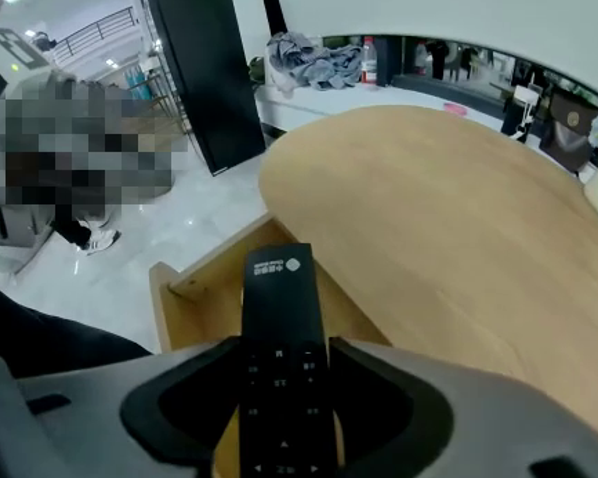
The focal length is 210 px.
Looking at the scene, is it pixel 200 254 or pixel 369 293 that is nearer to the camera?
pixel 369 293

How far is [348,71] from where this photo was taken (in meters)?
0.869

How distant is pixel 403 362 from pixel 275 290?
0.074 m

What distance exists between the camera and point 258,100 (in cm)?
130.4

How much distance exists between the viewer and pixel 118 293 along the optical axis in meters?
0.768

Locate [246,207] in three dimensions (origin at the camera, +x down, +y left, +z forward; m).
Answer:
(-0.153, 0.255, 0.989)

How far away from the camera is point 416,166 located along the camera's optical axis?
25.4 cm

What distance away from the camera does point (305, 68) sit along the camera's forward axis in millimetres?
842

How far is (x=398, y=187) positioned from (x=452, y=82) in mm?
1011

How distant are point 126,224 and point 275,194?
1344 millimetres

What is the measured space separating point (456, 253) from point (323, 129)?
308mm

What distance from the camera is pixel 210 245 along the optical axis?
2.852ft

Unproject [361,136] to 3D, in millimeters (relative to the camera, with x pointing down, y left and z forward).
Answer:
(-173, -107, 328)

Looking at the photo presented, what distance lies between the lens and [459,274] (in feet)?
0.495

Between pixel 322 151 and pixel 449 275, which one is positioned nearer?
pixel 449 275

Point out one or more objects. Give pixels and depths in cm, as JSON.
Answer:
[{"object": "black remote", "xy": [281, 304], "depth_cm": 11.4}]

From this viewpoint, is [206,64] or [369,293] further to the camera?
[206,64]

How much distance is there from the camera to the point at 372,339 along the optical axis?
0.736 ft
